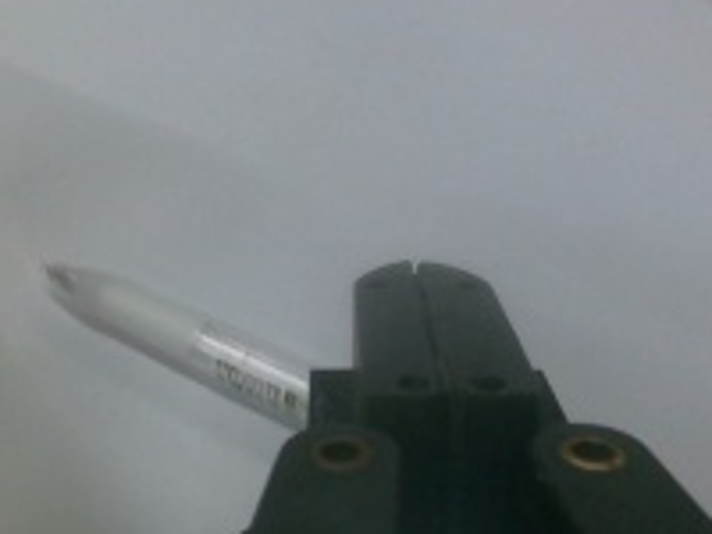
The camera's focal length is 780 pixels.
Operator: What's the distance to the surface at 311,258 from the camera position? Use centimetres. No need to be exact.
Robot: approx. 21 cm
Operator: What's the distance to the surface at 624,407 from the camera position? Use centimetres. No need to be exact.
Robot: approx. 18 cm
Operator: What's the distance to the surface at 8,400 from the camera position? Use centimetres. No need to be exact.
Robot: approx. 19 cm
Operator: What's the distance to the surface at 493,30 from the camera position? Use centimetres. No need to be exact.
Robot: approx. 27 cm
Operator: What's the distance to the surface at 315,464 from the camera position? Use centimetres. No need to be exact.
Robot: approx. 7 cm
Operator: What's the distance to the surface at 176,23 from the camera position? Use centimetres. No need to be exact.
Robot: approx. 29 cm
